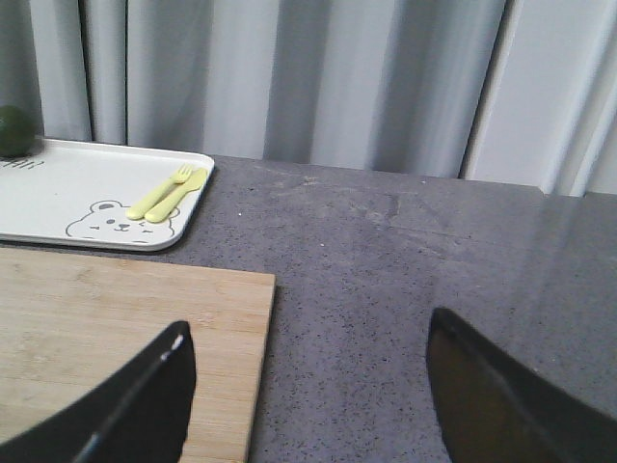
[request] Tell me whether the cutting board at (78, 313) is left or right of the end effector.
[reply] It's left for the cutting board at (78, 313).
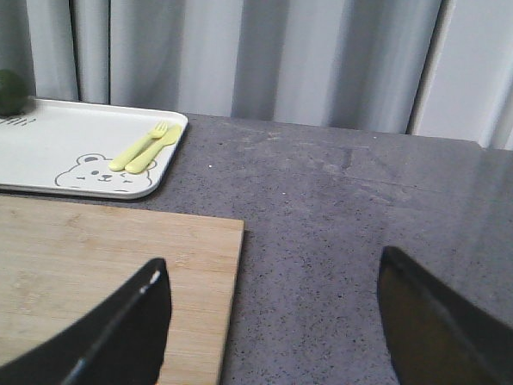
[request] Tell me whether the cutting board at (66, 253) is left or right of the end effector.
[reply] It's left for the cutting board at (66, 253).
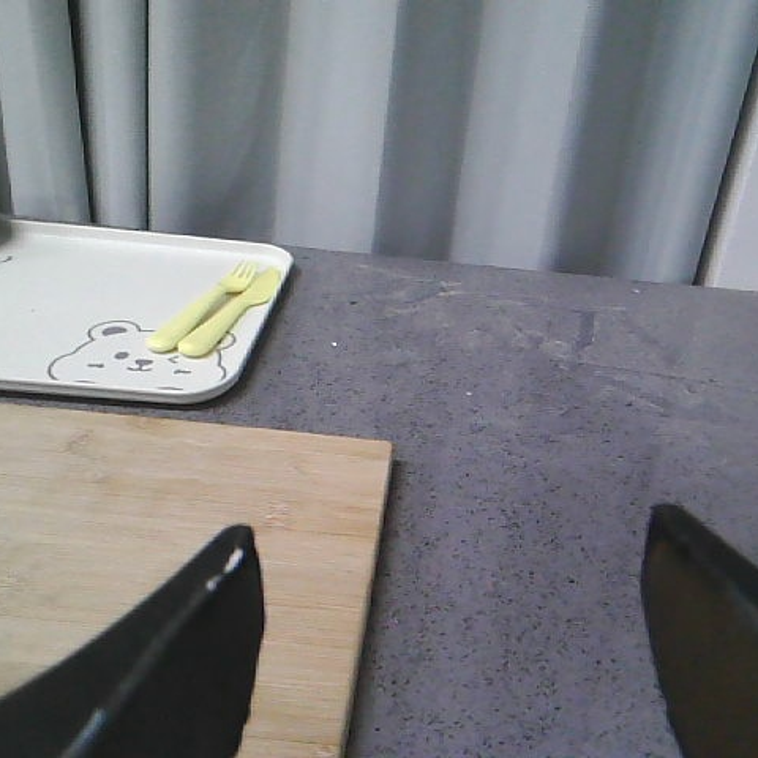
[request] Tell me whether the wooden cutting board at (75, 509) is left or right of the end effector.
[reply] It's left for the wooden cutting board at (75, 509).
